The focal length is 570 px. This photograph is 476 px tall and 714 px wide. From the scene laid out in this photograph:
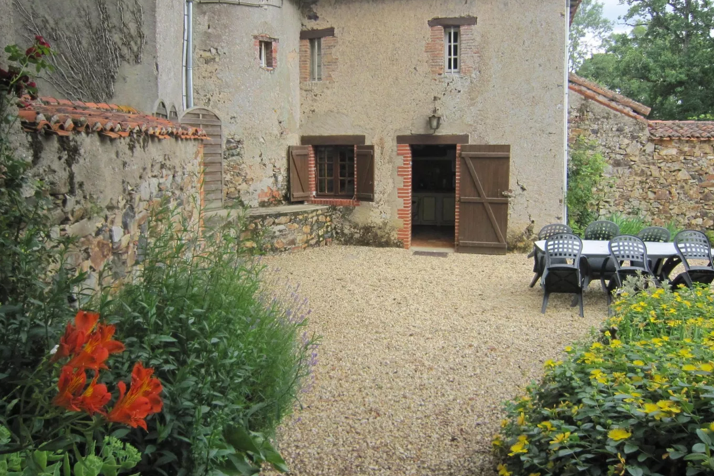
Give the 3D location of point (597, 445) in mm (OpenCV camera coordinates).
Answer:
(990, 855, 2377)

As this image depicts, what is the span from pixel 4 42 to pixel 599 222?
786cm

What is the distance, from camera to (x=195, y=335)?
113 inches

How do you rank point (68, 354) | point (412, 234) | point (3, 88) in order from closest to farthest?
point (68, 354) → point (3, 88) → point (412, 234)

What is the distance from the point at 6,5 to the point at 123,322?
1586mm

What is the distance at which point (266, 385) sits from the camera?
3.39 meters

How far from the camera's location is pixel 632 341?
139 inches

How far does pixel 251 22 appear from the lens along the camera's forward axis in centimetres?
1037

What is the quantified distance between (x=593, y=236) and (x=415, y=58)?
4.74m

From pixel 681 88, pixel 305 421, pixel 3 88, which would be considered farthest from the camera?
pixel 681 88

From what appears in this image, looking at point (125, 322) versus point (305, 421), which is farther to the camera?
point (305, 421)

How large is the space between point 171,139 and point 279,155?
620cm

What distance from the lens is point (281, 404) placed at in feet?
11.1

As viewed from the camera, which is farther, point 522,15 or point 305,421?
point 522,15

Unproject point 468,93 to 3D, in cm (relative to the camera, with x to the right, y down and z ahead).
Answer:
(208, -269, 1056)

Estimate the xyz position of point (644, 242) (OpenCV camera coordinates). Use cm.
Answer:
(340, 6, 679)

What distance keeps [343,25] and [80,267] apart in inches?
358

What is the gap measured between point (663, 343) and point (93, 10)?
6.32 meters

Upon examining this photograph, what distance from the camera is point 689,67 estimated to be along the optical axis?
59.6ft

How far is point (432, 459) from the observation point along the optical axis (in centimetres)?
354

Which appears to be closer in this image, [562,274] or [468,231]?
[562,274]

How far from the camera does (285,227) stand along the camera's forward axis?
10.2m

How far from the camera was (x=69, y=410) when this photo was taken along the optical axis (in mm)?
1644
